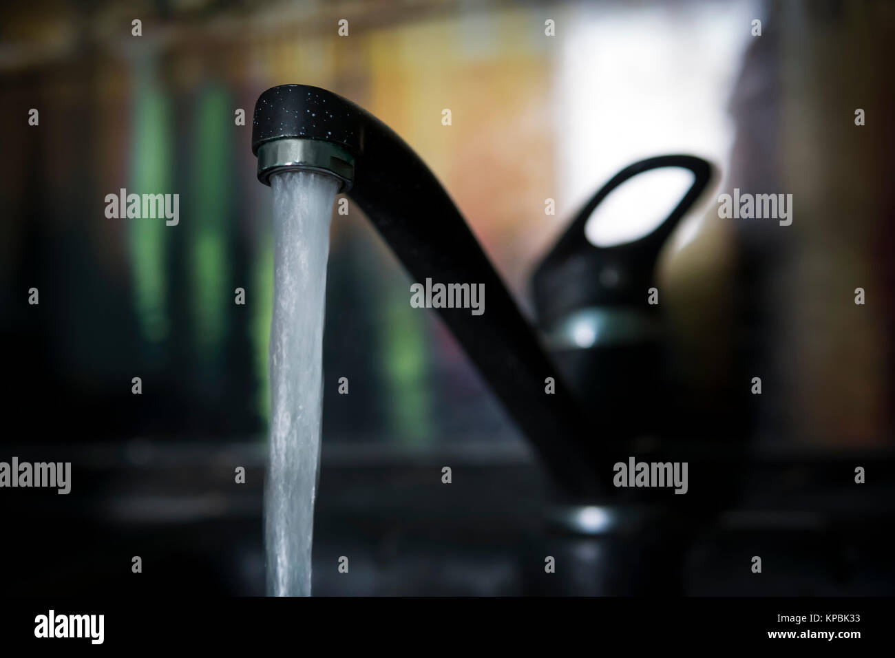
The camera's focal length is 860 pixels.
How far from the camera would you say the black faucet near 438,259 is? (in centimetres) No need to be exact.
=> approx. 26cm
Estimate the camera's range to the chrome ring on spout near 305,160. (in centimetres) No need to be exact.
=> approx. 22cm
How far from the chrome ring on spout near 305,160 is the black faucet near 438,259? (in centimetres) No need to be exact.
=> approx. 6cm
